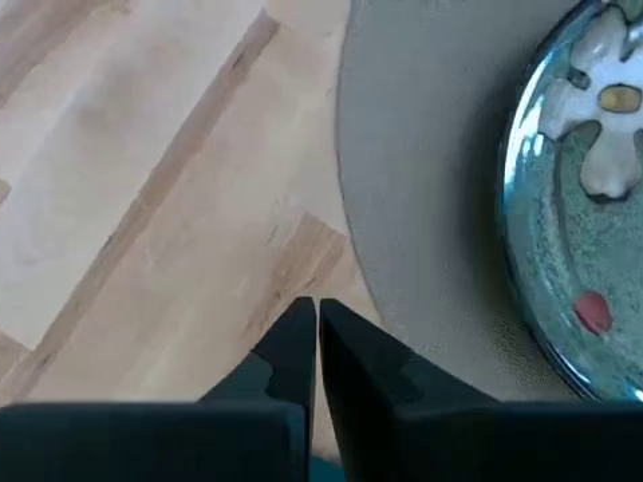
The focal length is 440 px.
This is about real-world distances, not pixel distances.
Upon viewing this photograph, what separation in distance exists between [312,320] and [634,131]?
0.20 m

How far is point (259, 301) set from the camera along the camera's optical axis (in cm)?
18.4

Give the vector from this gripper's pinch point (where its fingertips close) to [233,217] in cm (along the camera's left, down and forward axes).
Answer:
(3.8, -3.0, 7.4)

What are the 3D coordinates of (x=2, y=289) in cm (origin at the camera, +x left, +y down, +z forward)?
(12.9, 2.0, 16.3)

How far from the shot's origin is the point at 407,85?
0.20 meters

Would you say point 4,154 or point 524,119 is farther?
point 524,119

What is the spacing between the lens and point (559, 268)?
19.9cm

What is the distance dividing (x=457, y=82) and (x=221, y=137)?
0.11m

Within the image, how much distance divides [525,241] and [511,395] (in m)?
0.07

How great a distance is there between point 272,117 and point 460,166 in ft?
0.29

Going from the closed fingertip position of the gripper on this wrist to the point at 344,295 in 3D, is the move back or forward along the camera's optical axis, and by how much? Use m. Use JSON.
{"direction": "forward", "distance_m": 0.082}

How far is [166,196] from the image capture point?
17.8 cm

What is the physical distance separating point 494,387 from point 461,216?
8.0 centimetres

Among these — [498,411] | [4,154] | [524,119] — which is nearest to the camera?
[498,411]

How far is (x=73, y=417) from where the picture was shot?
1.27 inches

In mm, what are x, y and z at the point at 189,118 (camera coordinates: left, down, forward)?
(56, -52, 181)

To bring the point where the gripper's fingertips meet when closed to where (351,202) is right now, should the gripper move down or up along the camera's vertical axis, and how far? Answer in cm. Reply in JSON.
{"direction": "up", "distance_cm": 3.7}

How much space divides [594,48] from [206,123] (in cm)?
17.2

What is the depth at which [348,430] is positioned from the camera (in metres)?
0.08

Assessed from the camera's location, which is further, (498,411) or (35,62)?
(35,62)

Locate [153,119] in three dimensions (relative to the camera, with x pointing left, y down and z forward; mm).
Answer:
(71, -51, 178)

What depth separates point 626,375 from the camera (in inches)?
7.99

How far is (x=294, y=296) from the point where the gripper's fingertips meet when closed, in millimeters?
79

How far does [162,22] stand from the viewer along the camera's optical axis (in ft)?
0.59

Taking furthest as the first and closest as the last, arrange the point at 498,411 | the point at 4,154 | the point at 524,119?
the point at 524,119 → the point at 4,154 → the point at 498,411

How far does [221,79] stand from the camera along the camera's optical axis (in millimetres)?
185
